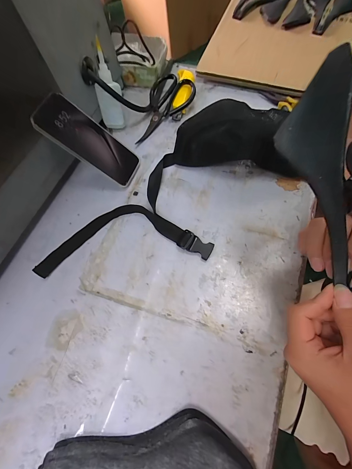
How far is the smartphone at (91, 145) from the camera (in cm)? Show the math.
Edge pixels: (39, 105), (132, 178)
True span across the line of sight ≈ 20.9 cm
Span in pixels = √((132 − 39)² + (178 − 105)²) = 118 px
Focal length ≈ 220 px
Depth = focal length × true span / span in pixels = 220 × 20.9 / 118 = 39.0 cm
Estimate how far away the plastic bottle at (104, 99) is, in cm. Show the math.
Edge pixels: (96, 35), (120, 129)
True span across the line of sight ≈ 18.6 cm
Span in pixels = √((120 − 96)² + (129 − 35)²) = 97 px
Depth = focal length × true span / span in pixels = 220 × 18.6 / 97 = 42.2 cm
